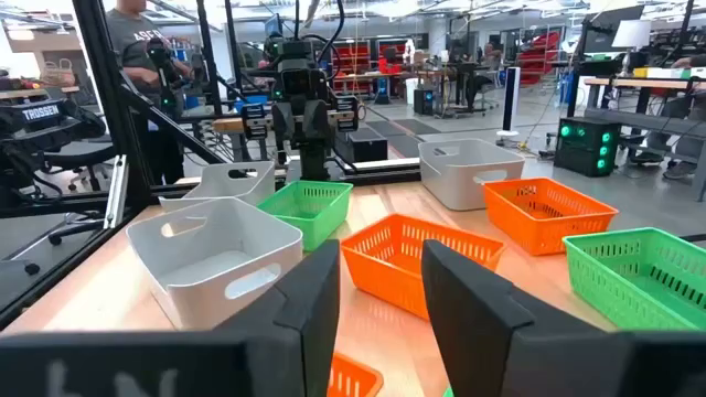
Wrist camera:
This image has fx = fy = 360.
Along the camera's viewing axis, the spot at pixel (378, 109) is 3928 mm out.
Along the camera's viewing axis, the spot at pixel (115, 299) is 432 mm out.
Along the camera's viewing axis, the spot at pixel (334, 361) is 252 mm out.
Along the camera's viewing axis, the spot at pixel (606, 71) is 2065 mm out.
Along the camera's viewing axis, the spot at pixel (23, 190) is 651 mm out.
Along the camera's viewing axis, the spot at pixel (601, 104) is 2166 mm out.
